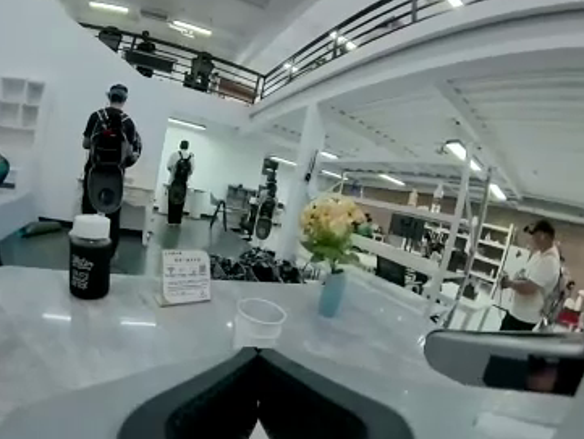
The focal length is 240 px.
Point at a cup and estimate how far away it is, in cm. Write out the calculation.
Location: (264, 331)
Endpoints: (235, 323), (282, 323)
Apparent size = 282 - 235 = 47 px
Actual size ~ 6.7 cm
Depth = focal length * actual size / apparent size = 240 * 6.7 / 47 = 34.2 cm
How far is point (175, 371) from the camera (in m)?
0.31
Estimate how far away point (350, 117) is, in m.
3.83
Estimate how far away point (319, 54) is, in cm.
348.6
